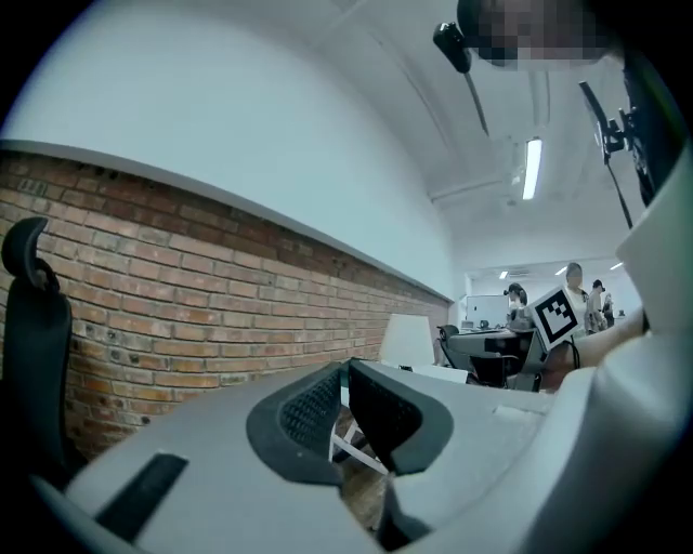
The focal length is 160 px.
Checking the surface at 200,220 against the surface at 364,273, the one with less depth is the surface at 200,220.
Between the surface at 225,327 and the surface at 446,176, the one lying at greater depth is the surface at 446,176.
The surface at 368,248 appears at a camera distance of 0.933 meters.
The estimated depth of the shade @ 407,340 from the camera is 0.537 meters.
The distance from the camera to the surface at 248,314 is 0.585 meters.
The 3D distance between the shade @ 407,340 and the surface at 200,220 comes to 0.865 meters.
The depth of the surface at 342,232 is 0.785 meters.
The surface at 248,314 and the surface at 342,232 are 0.558 meters apart.
